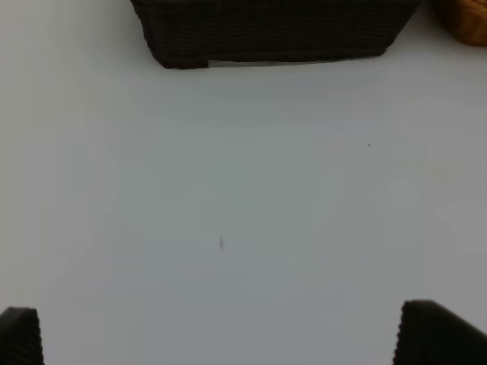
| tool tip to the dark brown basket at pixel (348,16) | 440 mm |
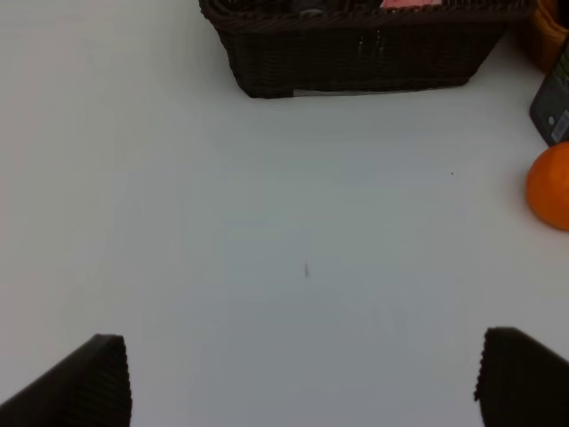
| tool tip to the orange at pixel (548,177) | 389 mm |
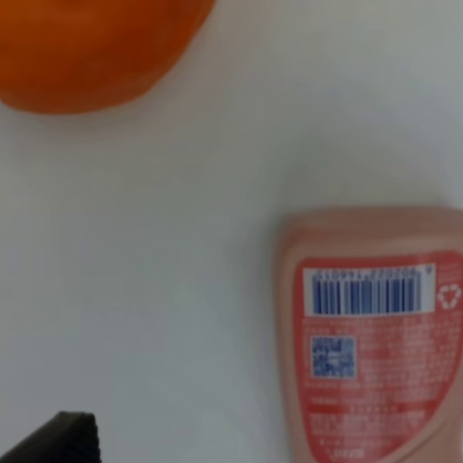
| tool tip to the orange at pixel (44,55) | 88 mm |
